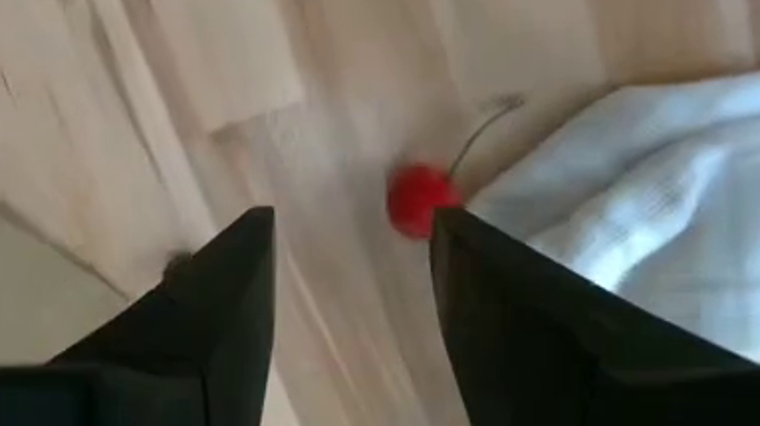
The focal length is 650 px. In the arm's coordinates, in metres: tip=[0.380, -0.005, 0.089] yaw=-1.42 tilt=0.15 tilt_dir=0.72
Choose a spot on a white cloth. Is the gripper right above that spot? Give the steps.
White cloth: at (721, 193)
Where the gripper would land: (358, 112)
Error right in the image: about 0.099 m
Error up in the image: about -0.015 m
Image right, in the arm's axes = (cos(yaw), sin(yaw)) = (cos(-1.42), sin(-1.42)) = (0.150, -0.989)
Image up, in the arm's axes = (-sin(yaw), cos(yaw)) = (0.989, 0.150)
Move = error right * image right + error up * image up = 0.099 * (0.150, -0.989) + (-0.015) * (0.989, 0.150) = (0.000, -0.100) m
Target = tip + move = (0.380, -0.005) + (0.000, -0.100) = (0.380, -0.105) m
Length of the move = sqrt(0.000^2 + (-0.100)^2) = 0.100 m
Lined up (within 0.02 m)? 0.100 >= 0.02, so no
